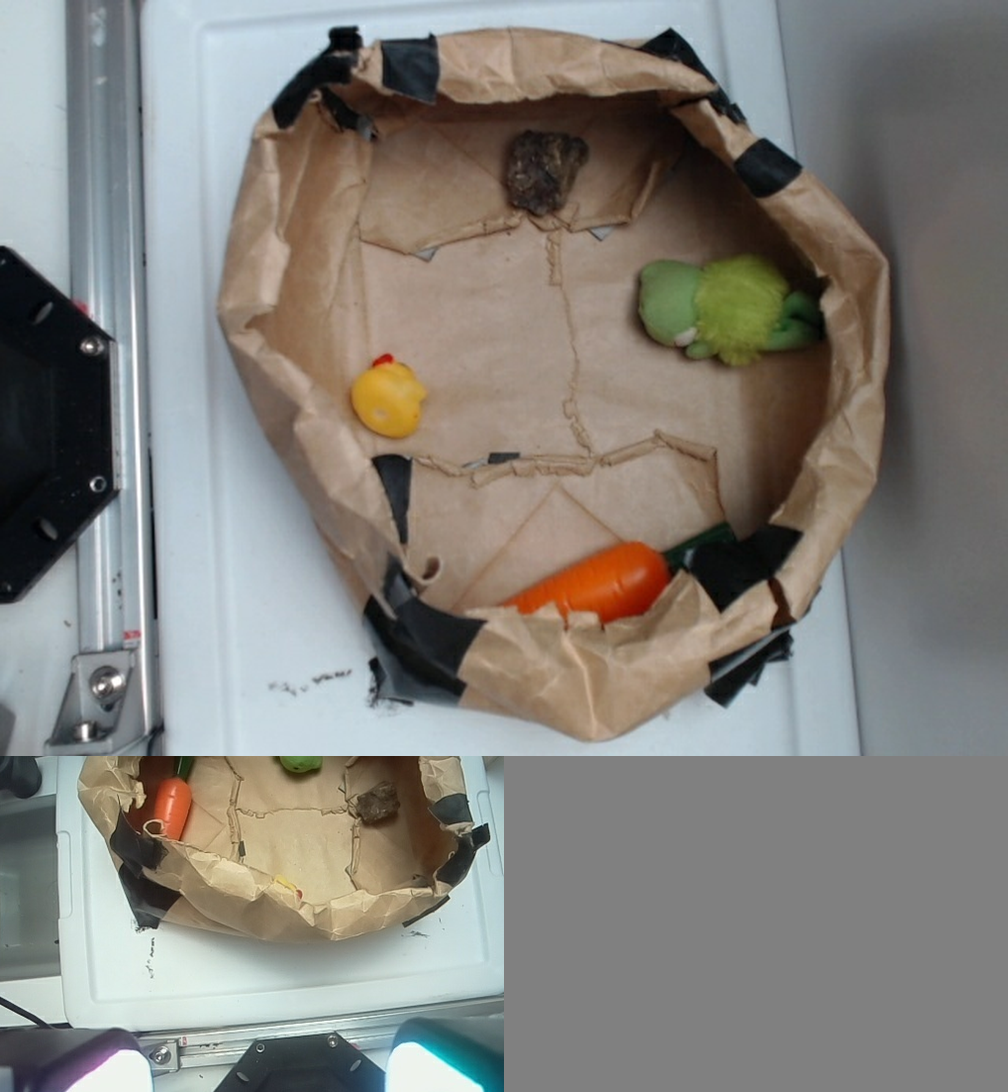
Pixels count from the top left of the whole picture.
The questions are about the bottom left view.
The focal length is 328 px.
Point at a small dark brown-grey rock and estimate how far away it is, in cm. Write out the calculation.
Location: (379, 803)
Edges: (356, 812), (396, 795)
Apparent size = sqrt((396 - 356)**2 + (812 - 795)**2) = 43 px
Real size ~ 3.6 cm
Distance from the camera = focal length * real size / apparent size = 328 * 3.6 / 43 = 27.5 cm
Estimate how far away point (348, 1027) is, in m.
0.288
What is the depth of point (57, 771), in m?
0.314
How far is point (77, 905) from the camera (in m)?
0.300
